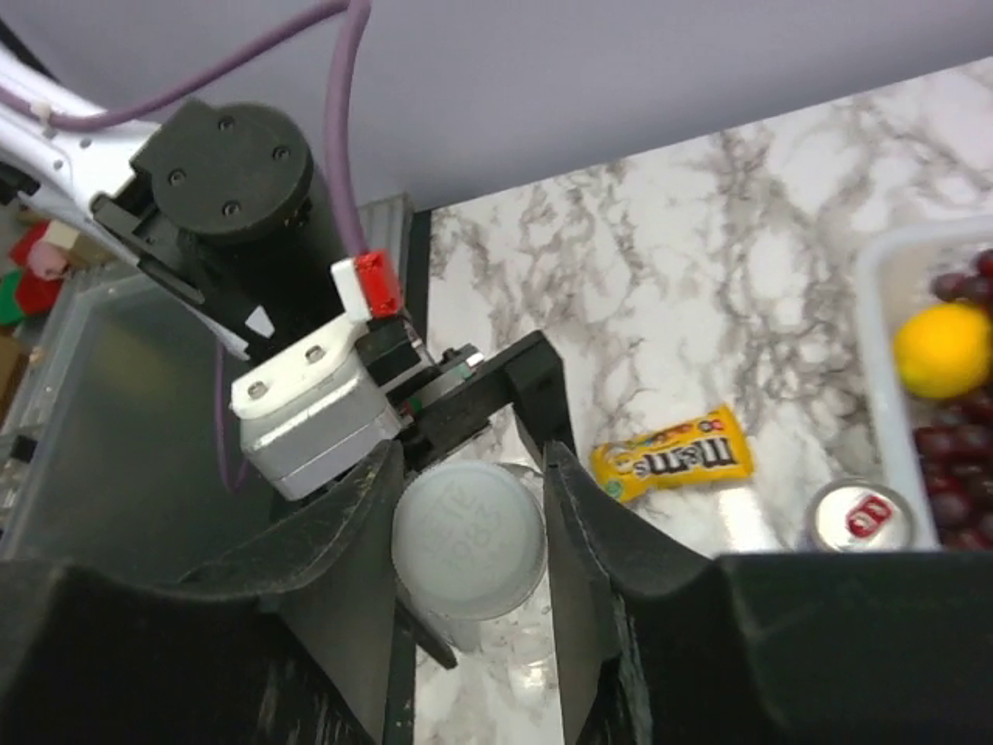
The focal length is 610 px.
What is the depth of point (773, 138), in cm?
63.6
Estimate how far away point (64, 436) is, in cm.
76.1
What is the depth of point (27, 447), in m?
0.752
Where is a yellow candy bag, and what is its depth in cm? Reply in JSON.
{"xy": [698, 450], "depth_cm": 48.0}
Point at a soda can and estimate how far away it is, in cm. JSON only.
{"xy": [857, 516], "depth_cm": 32.3}
